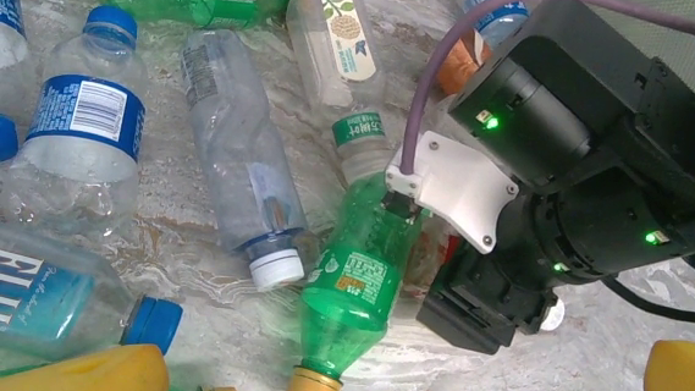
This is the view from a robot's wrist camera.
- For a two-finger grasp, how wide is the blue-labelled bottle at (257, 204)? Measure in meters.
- Close to 0.053 m.
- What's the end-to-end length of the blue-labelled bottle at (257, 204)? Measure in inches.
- close to 7.1 in
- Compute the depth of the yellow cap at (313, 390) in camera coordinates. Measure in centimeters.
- That's 27.8 cm.
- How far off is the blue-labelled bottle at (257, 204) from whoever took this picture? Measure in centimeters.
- About 30.0 cm.
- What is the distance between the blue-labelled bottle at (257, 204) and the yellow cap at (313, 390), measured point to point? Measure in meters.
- Roughly 0.116 m in a straight line.
